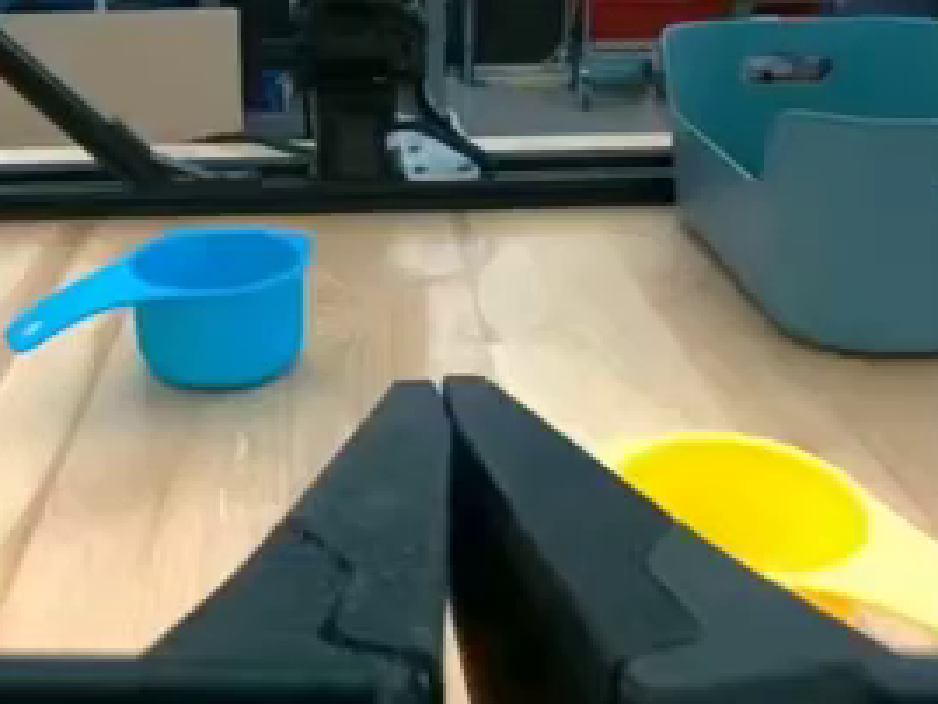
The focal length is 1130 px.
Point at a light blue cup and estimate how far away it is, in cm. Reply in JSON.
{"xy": [235, 332], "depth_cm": 50.2}
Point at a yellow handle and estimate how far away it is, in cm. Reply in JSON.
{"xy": [901, 576], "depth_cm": 30.5}
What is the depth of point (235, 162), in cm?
80.3
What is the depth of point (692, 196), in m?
0.661
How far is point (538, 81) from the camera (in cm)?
438.0
